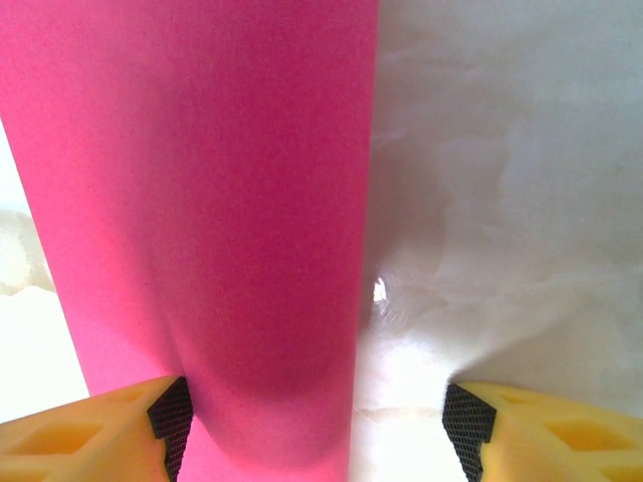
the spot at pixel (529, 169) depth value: 6.5 cm
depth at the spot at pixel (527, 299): 7.5 cm
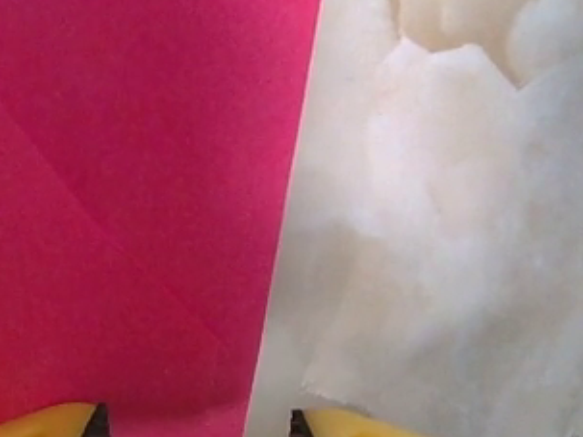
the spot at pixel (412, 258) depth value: 13.0 cm
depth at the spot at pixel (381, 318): 12.9 cm
